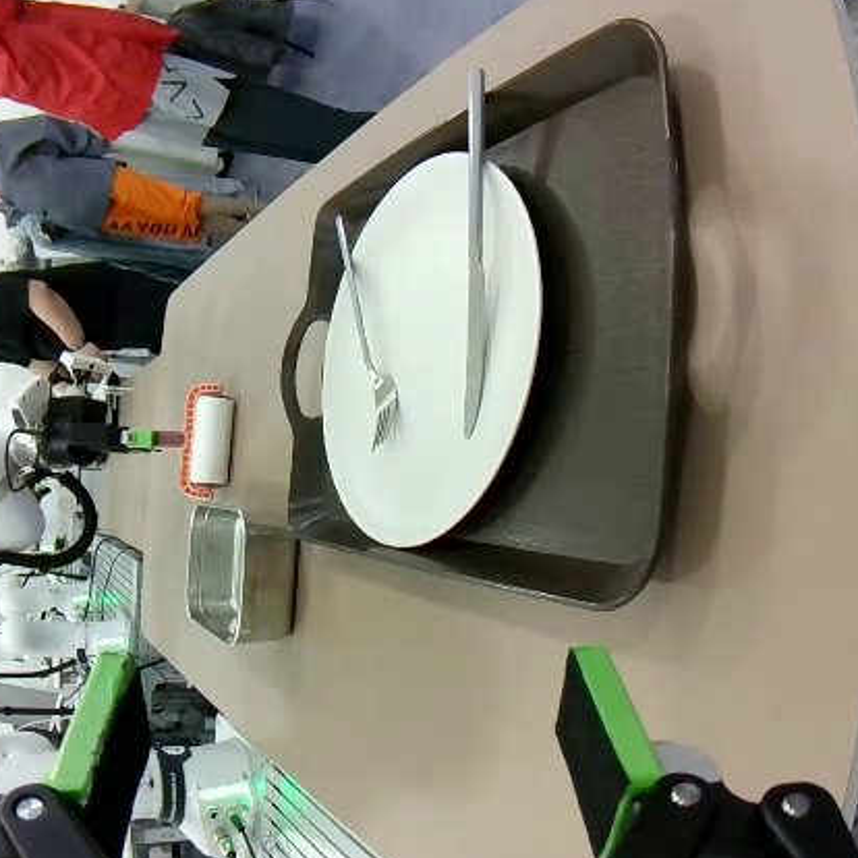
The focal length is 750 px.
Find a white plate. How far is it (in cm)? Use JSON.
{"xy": [436, 351], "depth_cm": 47.8}
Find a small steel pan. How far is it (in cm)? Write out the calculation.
Position in the image: (239, 573)
Opposite edges: (236, 644), (245, 514)
Size in the image = √((245 − 236)² + (644 − 514)²) = 130 px
True size ≈ 11.4 cm
Depth = focal length × true size / size in the image = 750 × 11.4 / 130 = 65.8 cm
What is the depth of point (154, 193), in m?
3.085
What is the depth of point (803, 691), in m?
0.247
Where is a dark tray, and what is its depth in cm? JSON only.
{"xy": [616, 313], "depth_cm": 35.5}
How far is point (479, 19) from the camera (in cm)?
183.6
